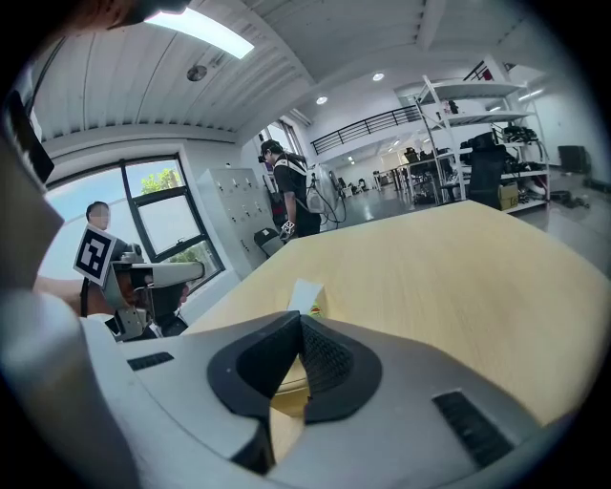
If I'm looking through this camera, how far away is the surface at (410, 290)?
around 0.23 metres
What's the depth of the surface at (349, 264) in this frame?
around 0.41 metres
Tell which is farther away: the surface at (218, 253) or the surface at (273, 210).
the surface at (273, 210)
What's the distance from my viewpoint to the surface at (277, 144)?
around 1.15 metres
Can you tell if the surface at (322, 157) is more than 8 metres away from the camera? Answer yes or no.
no
